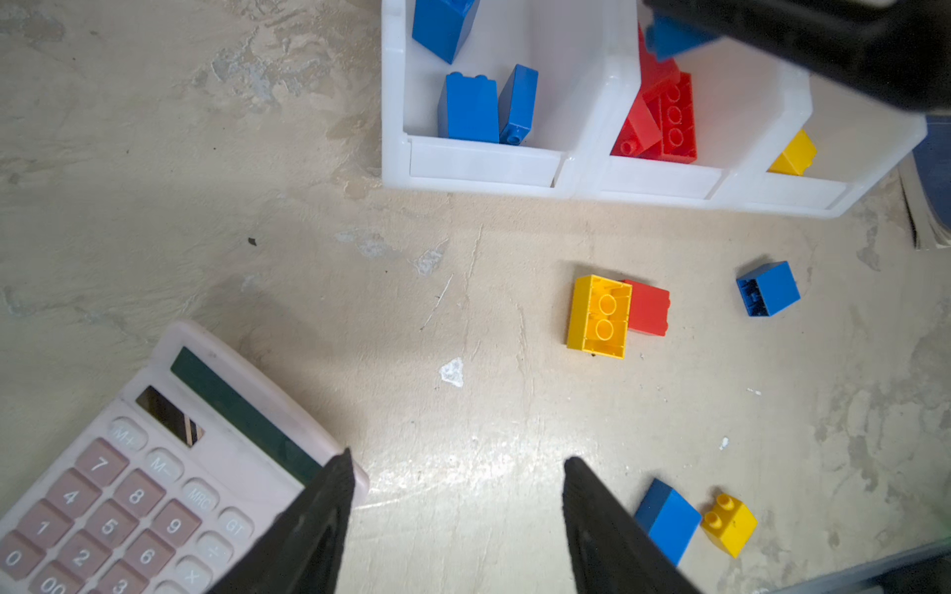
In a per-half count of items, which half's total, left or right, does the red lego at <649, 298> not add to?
left

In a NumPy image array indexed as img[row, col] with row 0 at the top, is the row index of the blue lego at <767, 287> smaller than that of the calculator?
yes

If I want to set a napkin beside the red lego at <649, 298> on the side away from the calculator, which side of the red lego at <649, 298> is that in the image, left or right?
right

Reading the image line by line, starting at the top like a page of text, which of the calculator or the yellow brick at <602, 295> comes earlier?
the yellow brick

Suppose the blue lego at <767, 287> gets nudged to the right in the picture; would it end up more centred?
no

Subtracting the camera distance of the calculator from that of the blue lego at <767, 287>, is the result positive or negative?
positive

